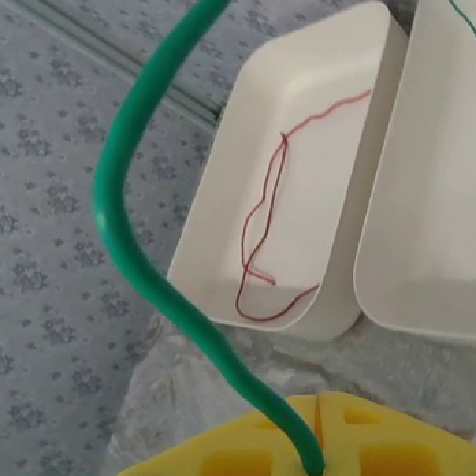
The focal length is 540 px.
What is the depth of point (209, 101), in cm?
91.0
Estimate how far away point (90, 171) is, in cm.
79.2
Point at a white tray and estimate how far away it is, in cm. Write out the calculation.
Position in the image: (346, 54)
Edges: (257, 328), (311, 25)
Span in pixels = sqrt((311 - 257)^2 + (328 - 25)^2) = 308 px
True span: about 36.1 cm
Depth = focal length * true span / span in pixels = 540 * 36.1 / 308 = 63.3 cm
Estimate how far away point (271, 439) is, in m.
0.07
